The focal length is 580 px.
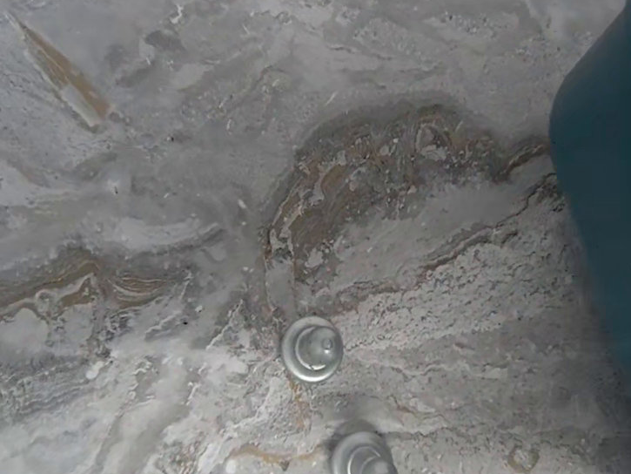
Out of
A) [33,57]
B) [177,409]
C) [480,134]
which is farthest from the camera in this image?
[480,134]

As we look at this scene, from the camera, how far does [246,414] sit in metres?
0.226

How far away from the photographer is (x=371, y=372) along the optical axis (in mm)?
237

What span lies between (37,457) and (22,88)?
0.135 meters

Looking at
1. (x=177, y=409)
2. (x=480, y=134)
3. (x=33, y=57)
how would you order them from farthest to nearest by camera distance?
(x=480, y=134) → (x=33, y=57) → (x=177, y=409)

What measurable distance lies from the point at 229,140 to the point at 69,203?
2.66 inches

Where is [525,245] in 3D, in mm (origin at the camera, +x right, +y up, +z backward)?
(94, -4, -260)

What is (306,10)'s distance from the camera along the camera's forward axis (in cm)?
26.9

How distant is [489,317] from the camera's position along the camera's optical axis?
250mm

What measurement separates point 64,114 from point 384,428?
17.5 cm

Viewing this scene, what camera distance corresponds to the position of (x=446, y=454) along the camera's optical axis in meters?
0.234

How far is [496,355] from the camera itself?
0.247 metres

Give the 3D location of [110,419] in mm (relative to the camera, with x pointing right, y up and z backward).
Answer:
(-78, -65, -218)

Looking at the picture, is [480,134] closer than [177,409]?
No

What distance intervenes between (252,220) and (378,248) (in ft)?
0.177

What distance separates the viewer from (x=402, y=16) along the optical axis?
0.905ft

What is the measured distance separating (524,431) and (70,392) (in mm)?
185

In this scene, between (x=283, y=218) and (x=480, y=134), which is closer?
(x=283, y=218)

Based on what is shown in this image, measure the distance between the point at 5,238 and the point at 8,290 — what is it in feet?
0.062

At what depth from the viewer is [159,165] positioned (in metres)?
0.243

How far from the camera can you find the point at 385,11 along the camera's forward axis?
0.903 ft

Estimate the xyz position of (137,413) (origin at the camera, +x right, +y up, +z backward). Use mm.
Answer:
(-68, -64, -220)

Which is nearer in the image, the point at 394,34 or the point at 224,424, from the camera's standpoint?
the point at 224,424
